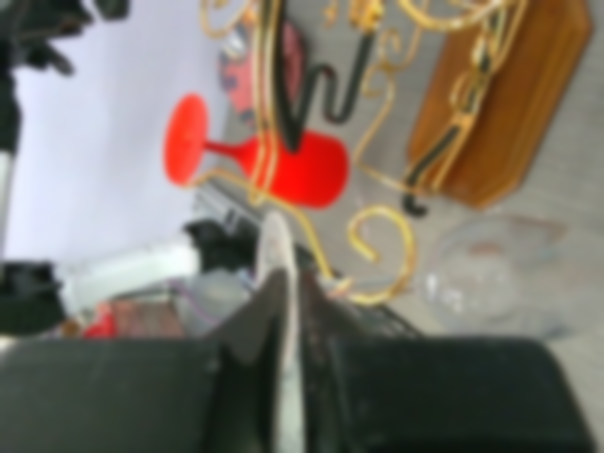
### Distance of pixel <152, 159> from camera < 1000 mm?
Yes

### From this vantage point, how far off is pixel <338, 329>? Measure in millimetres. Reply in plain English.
Depth: 84 mm.

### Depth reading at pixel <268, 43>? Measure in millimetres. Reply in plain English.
Depth: 215 mm.

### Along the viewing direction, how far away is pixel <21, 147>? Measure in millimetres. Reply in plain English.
Depth: 668 mm.

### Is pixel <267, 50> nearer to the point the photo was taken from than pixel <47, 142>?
Yes

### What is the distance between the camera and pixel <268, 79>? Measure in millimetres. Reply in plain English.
Estimated at 226 mm.

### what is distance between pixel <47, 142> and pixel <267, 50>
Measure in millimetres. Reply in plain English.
Estimated: 655 mm.

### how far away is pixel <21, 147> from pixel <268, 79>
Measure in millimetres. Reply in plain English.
approx 659 mm

